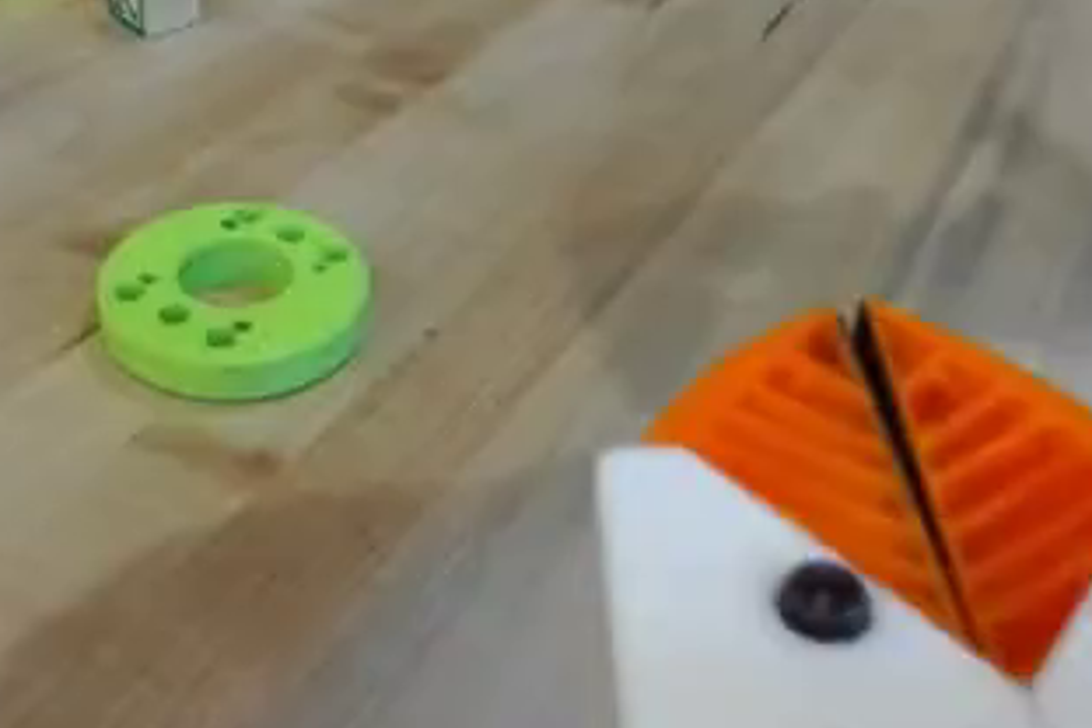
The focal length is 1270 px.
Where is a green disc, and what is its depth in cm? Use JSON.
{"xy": [232, 281], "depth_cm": 44.1}
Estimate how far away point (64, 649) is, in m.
0.327
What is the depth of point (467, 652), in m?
0.339
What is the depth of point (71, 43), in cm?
57.7
